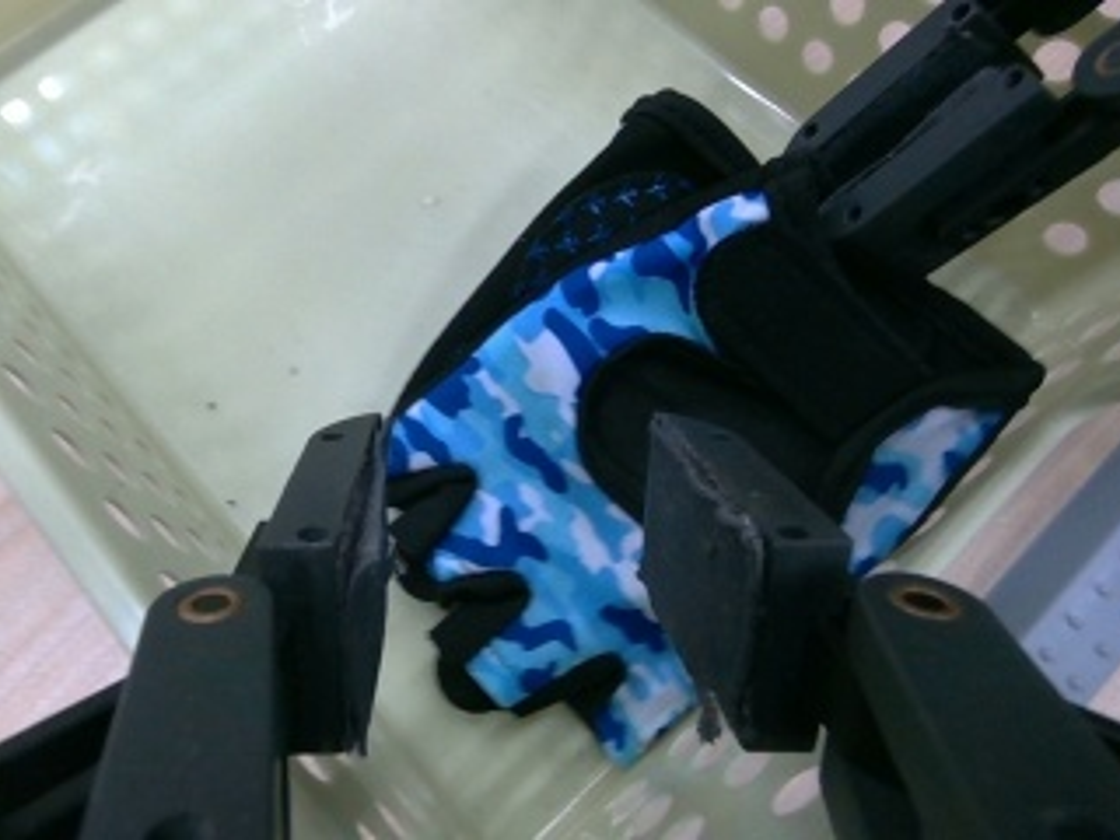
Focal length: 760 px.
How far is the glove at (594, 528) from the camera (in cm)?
15.1
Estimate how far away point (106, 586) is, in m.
0.10
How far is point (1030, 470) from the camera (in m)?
0.18
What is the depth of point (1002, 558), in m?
0.18
